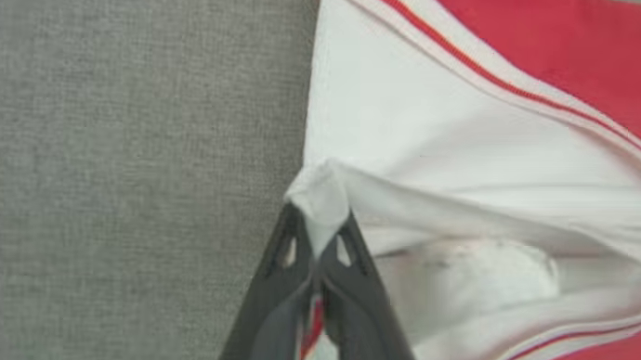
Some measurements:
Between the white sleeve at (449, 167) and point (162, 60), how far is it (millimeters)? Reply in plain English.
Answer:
The Euclidean distance from point (162, 60) to the white sleeve at (449, 167) measures 104 millimeters.
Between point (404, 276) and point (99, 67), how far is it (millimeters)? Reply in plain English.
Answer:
The Euclidean distance from point (99, 67) to point (404, 276) measures 121 millimeters.
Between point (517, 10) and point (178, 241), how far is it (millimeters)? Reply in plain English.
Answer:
The Euclidean distance from point (178, 241) to point (517, 10) measures 155 millimeters.
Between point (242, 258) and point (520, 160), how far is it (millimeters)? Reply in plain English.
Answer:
The Euclidean distance from point (520, 160) to point (242, 258) measures 107 millimeters.
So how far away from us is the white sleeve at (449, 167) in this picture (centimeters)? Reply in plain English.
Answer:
The white sleeve at (449, 167) appears at a camera distance of 16.1 centimeters.
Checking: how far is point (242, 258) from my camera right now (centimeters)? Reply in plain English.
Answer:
Point (242, 258) has a depth from the camera of 14.8 centimeters.
